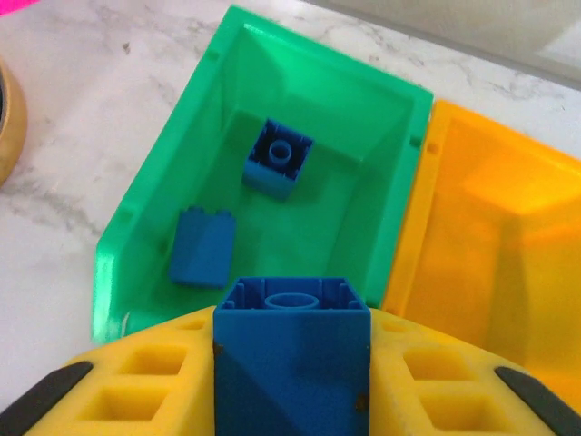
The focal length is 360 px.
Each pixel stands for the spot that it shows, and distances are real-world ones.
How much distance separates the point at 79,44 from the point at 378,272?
0.255 m

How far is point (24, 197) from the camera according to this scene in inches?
8.47

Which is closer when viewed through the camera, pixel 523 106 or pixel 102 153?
pixel 102 153

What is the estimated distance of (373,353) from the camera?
0.234ft

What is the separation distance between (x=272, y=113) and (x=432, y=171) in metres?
0.116

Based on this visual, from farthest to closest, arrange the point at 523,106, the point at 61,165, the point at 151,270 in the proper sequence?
the point at 523,106 > the point at 61,165 > the point at 151,270

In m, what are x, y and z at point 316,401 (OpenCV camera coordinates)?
(0.005, 0.038, 0.072)

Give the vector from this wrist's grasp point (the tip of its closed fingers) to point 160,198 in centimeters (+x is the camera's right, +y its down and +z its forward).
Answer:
(-6.1, -3.8, 6.9)

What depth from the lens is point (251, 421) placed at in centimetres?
7.2

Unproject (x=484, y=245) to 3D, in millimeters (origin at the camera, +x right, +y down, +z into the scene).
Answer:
(144, 22, 261)

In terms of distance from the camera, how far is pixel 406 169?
0.178 m

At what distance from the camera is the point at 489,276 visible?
0.834 ft

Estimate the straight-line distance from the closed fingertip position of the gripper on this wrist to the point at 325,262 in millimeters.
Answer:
143

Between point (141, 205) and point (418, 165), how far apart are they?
0.134 metres

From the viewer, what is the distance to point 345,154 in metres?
0.259

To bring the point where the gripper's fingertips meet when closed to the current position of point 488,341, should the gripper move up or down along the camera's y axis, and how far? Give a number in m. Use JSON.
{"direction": "down", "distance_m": 0.055}

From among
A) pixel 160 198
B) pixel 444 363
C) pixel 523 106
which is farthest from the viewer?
pixel 523 106

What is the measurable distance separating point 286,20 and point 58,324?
27.0 cm

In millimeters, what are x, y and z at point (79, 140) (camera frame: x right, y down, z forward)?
(-137, -50, 231)

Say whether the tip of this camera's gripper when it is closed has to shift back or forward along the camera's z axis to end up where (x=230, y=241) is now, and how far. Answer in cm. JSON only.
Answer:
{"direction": "forward", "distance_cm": 10.2}

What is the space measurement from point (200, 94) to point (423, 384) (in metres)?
0.154

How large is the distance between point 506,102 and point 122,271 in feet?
1.075

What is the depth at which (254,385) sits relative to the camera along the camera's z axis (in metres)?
0.071

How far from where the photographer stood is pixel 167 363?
0.236 ft

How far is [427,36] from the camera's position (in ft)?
1.067

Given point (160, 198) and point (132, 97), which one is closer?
point (160, 198)

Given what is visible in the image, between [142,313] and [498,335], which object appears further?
[498,335]
